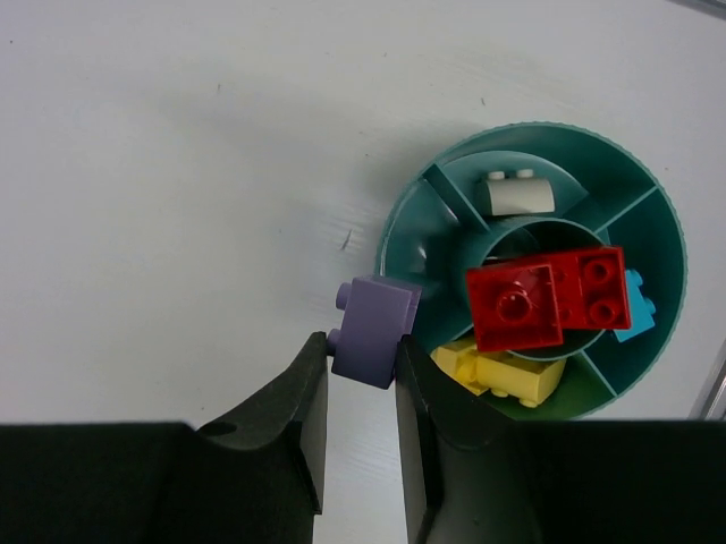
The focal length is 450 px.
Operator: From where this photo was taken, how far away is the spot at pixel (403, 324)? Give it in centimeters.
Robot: 14.2 centimeters.
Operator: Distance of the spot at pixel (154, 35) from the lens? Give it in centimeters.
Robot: 29.4 centimeters.
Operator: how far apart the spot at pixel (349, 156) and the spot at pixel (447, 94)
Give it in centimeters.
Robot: 7.6 centimeters.
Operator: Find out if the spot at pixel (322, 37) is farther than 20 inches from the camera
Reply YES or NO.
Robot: NO.
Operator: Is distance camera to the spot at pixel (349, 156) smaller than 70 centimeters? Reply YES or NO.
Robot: YES.
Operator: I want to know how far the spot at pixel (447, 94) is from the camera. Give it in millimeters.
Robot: 292 millimeters.
